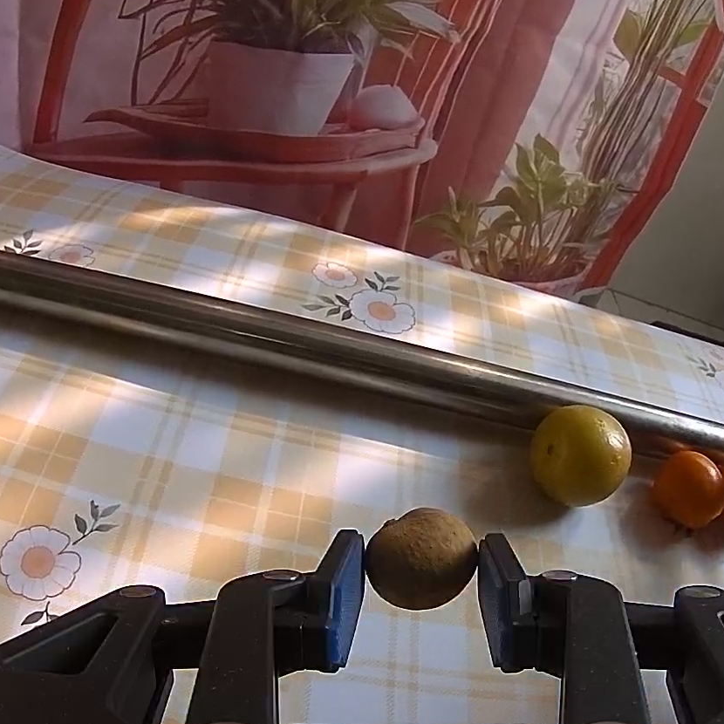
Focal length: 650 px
**Cropping steadily from the right border, which object starts losing pixels first: the brown rough-skinned fruit at (421, 559) or the round fruit at (582, 454)?**
the round fruit

**A robot must accept the correct claim about distance to the camera. Which does it accept: the round fruit at (582, 454) is nearer or the brown rough-skinned fruit at (421, 559) is nearer?**
the brown rough-skinned fruit is nearer

**Sweeping your eyes across the image from left to right, which do you reach first, the brown rough-skinned fruit at (421, 559) or the round fruit at (582, 454)?**
the brown rough-skinned fruit

